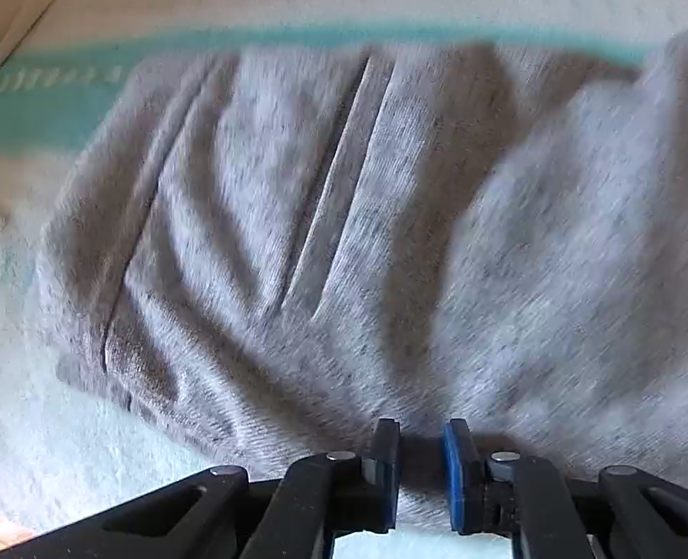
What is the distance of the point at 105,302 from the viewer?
196 mm

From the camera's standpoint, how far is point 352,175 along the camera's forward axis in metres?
0.198

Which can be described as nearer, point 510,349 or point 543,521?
point 543,521

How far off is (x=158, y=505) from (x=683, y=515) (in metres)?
0.091

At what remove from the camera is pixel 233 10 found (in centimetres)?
29.6

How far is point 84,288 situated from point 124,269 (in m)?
0.020

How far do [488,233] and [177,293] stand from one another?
0.118 m

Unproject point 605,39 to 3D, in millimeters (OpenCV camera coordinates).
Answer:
(132, -130, 234)

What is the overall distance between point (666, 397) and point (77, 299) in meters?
0.230

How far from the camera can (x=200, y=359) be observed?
0.179 meters

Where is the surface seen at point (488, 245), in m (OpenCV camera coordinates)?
(0.052, -0.013, 0.186)

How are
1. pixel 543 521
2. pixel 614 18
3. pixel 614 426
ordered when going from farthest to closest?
pixel 614 18 → pixel 614 426 → pixel 543 521

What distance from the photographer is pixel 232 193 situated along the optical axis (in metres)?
0.205

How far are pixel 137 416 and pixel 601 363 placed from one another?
0.176 metres

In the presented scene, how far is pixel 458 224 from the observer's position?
19.1cm

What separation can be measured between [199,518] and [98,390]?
147 mm

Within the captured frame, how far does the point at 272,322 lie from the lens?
0.183m

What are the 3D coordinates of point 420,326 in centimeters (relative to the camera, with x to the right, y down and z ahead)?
(2.6, 1.6, 18.0)

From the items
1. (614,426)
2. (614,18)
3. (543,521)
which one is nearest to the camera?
(543,521)

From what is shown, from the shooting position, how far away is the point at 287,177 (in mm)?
202

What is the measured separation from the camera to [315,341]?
7.08 inches

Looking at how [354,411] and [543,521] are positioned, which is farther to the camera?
[354,411]

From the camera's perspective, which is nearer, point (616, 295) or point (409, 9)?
point (616, 295)
